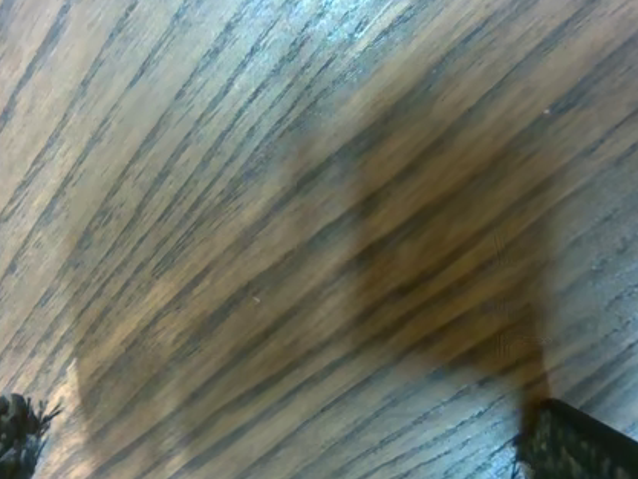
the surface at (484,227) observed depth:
91 millimeters
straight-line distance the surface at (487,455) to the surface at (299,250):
57 millimeters
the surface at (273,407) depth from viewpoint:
107 millimeters
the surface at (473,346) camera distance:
97 millimeters
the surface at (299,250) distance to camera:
97 millimeters
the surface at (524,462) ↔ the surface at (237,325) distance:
64 millimeters
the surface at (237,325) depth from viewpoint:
103 millimeters
